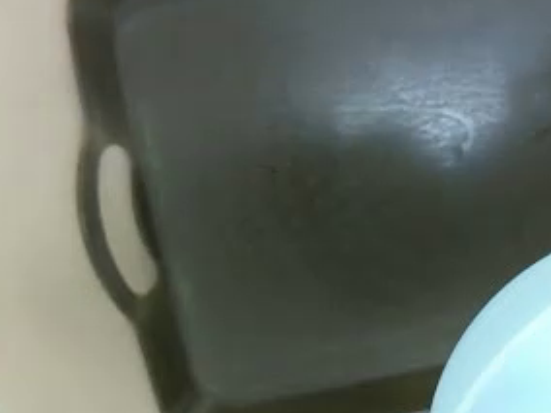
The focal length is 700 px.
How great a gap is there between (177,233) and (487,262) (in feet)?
0.62

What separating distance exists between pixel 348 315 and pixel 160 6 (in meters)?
0.21

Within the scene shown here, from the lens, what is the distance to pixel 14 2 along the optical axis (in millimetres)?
365

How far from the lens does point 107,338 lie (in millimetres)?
403

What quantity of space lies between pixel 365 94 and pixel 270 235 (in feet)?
0.32

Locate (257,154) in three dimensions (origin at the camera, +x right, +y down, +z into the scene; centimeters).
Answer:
(-1.1, -2.9, 39.3)

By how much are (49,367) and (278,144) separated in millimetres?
190

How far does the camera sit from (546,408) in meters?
0.15

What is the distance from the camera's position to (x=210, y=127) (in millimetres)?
387

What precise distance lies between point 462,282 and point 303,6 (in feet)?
0.62

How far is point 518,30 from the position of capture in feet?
1.29

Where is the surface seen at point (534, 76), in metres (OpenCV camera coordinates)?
(0.154, -0.080, 0.400)

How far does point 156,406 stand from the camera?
16.28 inches

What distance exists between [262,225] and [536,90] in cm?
18.3

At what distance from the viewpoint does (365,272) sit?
412 mm

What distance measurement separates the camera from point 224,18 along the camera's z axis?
0.38m

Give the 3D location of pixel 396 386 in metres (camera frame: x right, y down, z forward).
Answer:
(0.073, 0.111, 0.419)

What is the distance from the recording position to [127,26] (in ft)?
1.22
